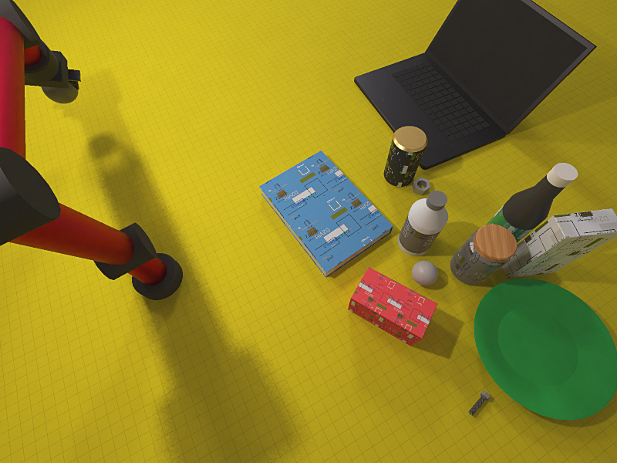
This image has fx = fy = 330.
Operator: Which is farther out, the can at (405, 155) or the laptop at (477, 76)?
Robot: The laptop
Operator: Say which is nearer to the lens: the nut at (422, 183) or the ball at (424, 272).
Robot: The ball
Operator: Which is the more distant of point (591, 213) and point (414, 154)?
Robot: Point (414, 154)
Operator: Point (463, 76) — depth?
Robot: Roughly 83.6 cm
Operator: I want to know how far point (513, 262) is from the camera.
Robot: Roughly 59.8 cm
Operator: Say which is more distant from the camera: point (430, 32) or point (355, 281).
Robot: Point (430, 32)
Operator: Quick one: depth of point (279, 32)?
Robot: Roughly 100.6 cm
